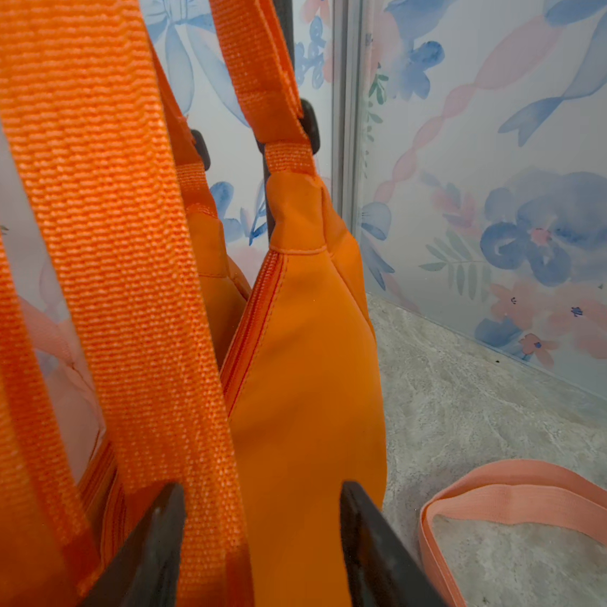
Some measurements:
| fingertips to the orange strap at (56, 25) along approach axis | 17 millimetres |
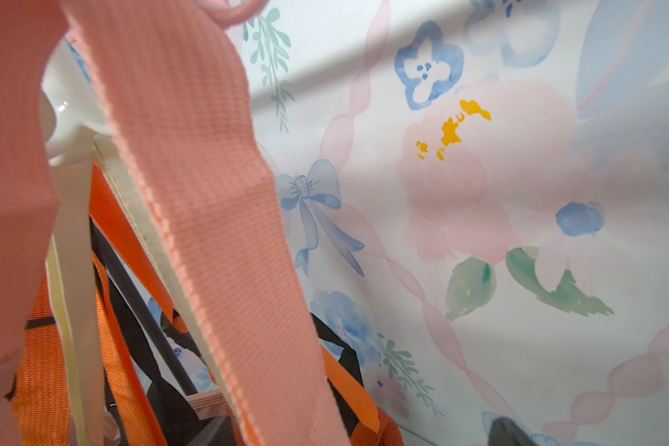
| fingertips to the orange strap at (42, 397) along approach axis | 107 millimetres |
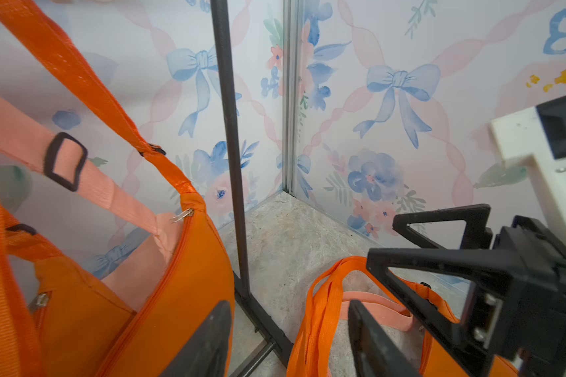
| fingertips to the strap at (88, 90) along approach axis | 127 millimetres |
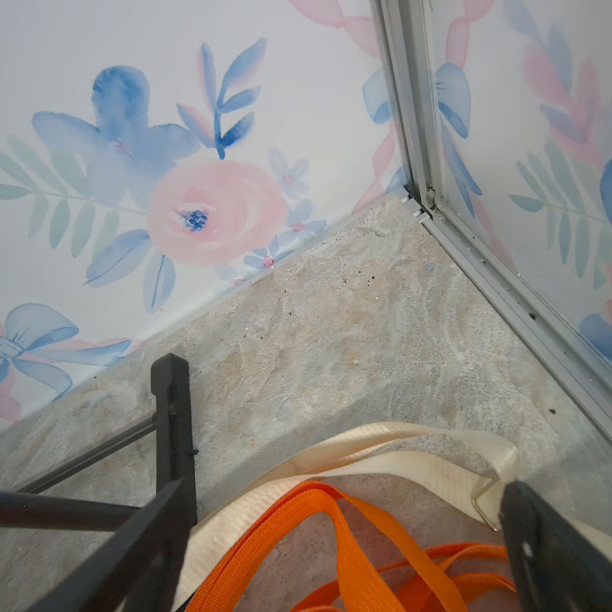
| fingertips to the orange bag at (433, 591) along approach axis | 40 millimetres |
